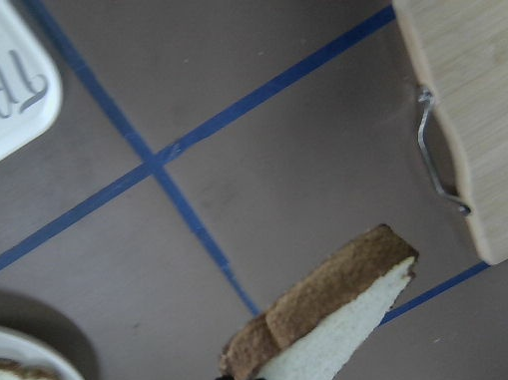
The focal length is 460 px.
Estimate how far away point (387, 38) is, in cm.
30.3
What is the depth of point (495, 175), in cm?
34.8
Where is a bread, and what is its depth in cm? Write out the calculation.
Pixel: (298, 343)
Opposite edges: (265, 377), (393, 232)
Size in the image = √((393 − 265)² + (377 − 232)²) = 193 px
Real size ≈ 6.6 cm
Depth = focal length × real size / size in the image = 460 × 6.6 / 193 = 15.7 cm
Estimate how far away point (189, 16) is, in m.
0.281
